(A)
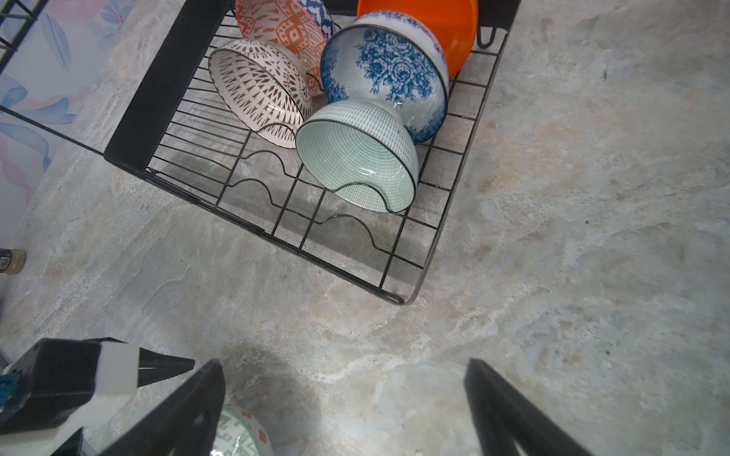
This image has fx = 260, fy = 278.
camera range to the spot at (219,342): 29cm
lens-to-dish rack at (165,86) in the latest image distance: 36cm
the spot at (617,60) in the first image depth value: 24cm
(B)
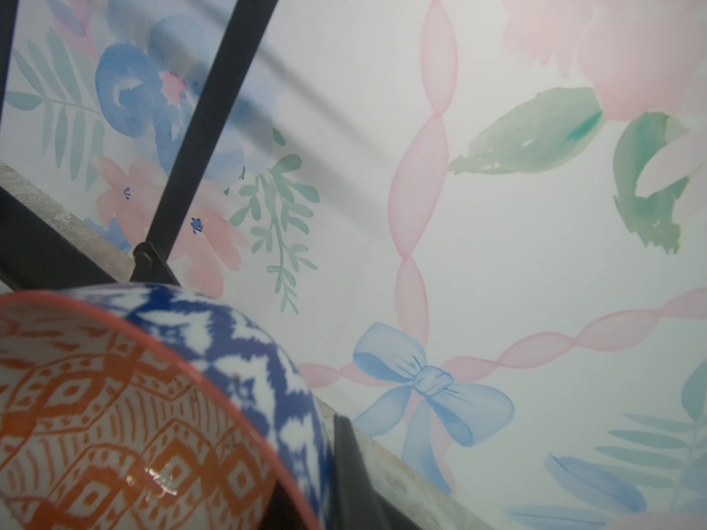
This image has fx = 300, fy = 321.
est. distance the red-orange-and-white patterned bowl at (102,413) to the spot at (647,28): 33cm
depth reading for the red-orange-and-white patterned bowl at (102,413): 10cm
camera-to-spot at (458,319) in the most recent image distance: 25cm
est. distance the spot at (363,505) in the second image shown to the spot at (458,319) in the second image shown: 21cm
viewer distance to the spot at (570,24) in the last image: 19cm
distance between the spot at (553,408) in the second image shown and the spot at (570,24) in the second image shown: 26cm
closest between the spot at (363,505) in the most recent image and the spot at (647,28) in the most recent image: the spot at (363,505) in the most recent image
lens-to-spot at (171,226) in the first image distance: 36cm
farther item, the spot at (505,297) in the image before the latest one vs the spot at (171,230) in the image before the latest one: the spot at (171,230) in the image before the latest one
